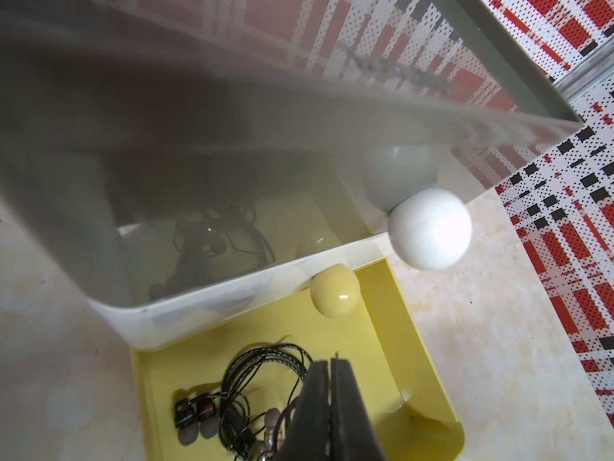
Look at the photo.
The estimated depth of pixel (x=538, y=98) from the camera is 121mm.
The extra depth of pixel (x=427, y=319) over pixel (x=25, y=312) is 129mm.
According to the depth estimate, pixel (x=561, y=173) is 488mm from the camera.
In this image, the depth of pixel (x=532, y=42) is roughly 412mm.
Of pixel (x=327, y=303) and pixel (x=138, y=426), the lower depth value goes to pixel (x=327, y=303).
